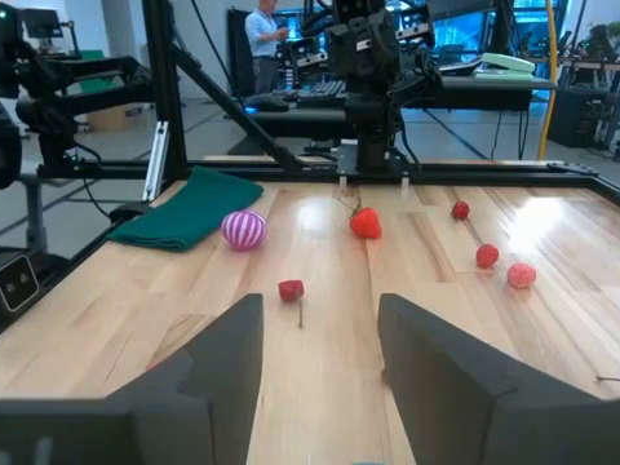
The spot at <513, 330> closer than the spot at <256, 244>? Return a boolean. true
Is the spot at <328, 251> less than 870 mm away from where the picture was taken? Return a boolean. true
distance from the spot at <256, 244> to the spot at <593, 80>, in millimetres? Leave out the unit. 5768
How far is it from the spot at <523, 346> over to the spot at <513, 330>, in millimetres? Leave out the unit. 23
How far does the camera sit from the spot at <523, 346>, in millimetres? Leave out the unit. 350
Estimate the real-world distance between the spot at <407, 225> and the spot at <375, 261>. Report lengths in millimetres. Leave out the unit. 123
